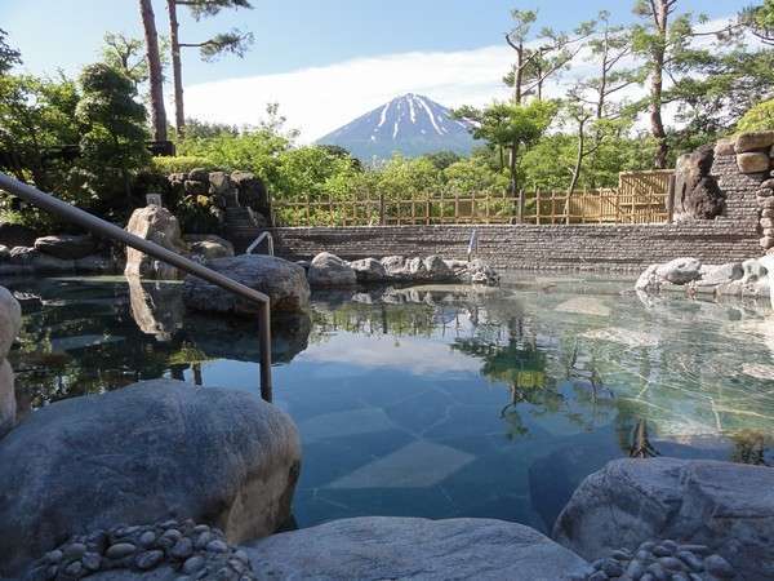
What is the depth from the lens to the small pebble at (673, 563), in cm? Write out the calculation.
Edge pixels: (659, 566), (691, 566)
Real size parallel to the image plane ≈ 8.4 cm
Size in pixels = 691 - 659 = 32 px
Focal length ≈ 560 px
Depth = focal length · real size / size in pixels = 560 · 8.4 / 32 = 147.0 cm
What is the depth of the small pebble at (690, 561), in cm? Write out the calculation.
Edge pixels: (681, 550), (702, 571)
Real size parallel to the image plane ≈ 8.0 cm
Size in pixels = √((702 - 681)² + (571 - 550)²) = 30 px
Depth = focal length · real size / size in pixels = 560 · 8.0 / 30 = 149.3 cm
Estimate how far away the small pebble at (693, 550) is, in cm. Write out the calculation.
Edge pixels: (679, 547), (710, 551)
Real size parallel to the image plane ≈ 8.7 cm
Size in pixels = √((710 - 679)² + (551 - 547)²) = 31 px
Depth = focal length · real size / size in pixels = 560 · 8.7 / 31 = 157.2 cm
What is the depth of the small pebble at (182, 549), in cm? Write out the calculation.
Edge pixels: (170, 550), (192, 550)
Real size parallel to the image plane ≈ 6.3 cm
Size in pixels = 192 - 170 = 22 px
Depth = focal length · real size / size in pixels = 560 · 6.3 / 22 = 160.4 cm
